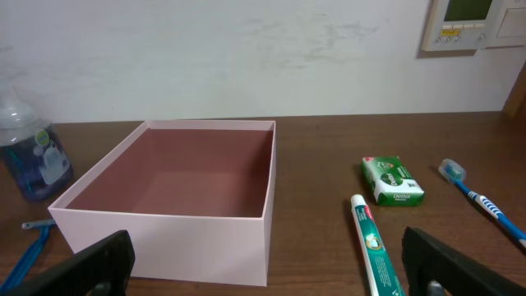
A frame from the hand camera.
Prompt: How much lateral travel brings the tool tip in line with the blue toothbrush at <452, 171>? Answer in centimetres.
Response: Estimate: 28.0 centimetres right.

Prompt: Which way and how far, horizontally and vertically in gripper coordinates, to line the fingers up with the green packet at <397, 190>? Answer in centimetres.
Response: Move 17.4 centimetres right and 12.0 centimetres down.

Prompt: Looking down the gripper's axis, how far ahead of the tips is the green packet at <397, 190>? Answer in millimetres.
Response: Estimated 216 millimetres.

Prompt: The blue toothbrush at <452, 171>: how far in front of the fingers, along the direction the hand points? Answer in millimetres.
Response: Estimated 269 millimetres.

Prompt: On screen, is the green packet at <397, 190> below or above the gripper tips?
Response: The green packet at <397, 190> appears above the gripper tips in the picture.

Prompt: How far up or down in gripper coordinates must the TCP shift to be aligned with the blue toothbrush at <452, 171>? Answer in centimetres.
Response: You'd move 12.3 centimetres down.

